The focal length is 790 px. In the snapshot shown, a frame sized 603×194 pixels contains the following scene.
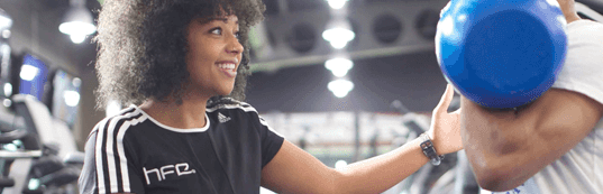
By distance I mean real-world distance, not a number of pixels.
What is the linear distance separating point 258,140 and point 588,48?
0.73 metres

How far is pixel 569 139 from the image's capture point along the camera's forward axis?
3.30 ft

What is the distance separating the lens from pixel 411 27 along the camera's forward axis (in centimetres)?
1127

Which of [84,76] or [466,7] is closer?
[466,7]

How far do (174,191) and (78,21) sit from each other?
20.7 feet

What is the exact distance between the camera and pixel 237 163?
4.89 ft

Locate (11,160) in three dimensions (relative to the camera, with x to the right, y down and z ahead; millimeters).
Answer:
(-1378, 307, 3919)

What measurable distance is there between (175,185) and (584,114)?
71cm

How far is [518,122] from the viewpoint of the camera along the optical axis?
1002 mm

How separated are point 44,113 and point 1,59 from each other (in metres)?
2.19

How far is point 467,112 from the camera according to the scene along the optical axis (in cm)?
104

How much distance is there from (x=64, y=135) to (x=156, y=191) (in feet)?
19.9

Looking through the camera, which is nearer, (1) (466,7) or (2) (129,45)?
(1) (466,7)

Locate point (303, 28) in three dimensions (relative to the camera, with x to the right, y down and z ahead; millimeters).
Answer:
(41, -1039, 12052)

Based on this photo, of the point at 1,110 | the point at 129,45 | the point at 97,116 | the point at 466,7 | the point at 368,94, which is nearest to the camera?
the point at 466,7

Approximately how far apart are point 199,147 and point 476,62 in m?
0.65

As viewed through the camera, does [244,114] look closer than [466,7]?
No

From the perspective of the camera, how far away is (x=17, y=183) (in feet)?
13.4

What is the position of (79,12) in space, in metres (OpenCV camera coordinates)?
(-2.03, -0.77, 7.49)

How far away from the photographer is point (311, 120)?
12.5m

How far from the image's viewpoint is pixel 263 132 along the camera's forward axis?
1.62 metres

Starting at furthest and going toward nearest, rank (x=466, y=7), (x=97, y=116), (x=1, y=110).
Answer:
(x=97, y=116), (x=1, y=110), (x=466, y=7)

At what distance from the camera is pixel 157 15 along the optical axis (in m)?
1.55
